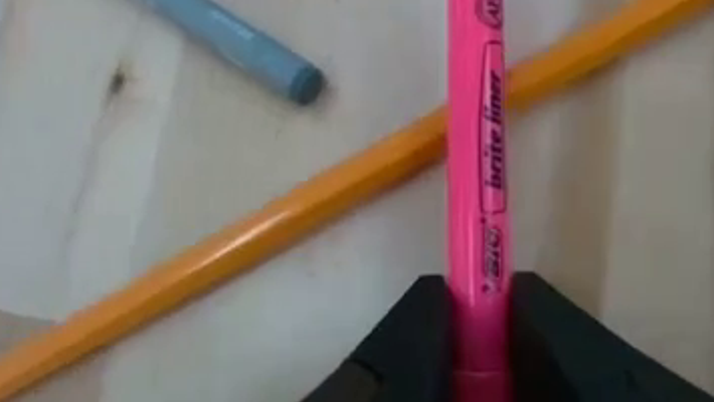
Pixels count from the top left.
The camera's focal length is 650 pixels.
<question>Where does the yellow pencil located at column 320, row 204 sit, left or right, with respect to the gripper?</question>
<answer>left</answer>
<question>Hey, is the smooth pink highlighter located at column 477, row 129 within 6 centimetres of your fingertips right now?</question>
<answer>yes</answer>
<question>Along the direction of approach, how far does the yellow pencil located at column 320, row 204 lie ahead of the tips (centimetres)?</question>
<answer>approx. 0.6 centimetres</answer>
